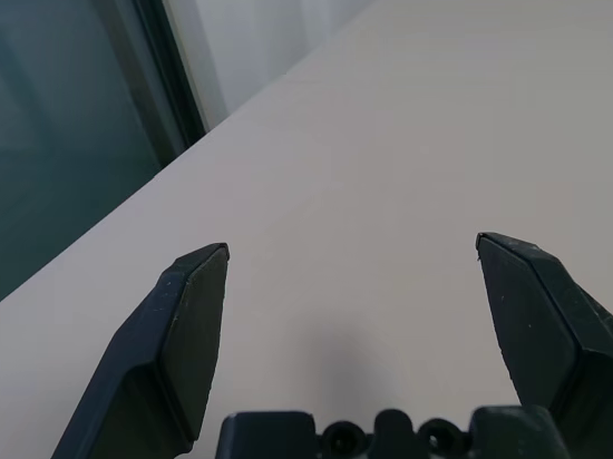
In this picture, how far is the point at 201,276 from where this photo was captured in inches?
4.07

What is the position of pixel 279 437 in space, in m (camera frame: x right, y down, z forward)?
(-0.004, 0.029, 0.060)

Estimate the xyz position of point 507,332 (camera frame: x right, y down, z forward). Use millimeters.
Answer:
(46, 24, 99)

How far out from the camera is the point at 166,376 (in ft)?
0.263

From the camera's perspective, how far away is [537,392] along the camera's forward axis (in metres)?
0.084

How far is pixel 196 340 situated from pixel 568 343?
0.073 m

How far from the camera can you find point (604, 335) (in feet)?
0.241

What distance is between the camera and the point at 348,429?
0.201 feet

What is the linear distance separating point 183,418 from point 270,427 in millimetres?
32

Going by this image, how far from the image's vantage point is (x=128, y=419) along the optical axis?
75 millimetres

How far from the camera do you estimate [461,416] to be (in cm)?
17.4

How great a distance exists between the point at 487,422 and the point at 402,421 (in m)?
0.012

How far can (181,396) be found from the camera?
8.5 cm

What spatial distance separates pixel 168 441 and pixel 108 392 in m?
0.022

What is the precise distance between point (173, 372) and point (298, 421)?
3.1 cm

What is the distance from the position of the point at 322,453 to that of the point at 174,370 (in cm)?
3.7

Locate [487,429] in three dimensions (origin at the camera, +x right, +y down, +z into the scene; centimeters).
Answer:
(2.5, 2.8, 5.9)

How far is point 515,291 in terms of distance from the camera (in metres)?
0.096
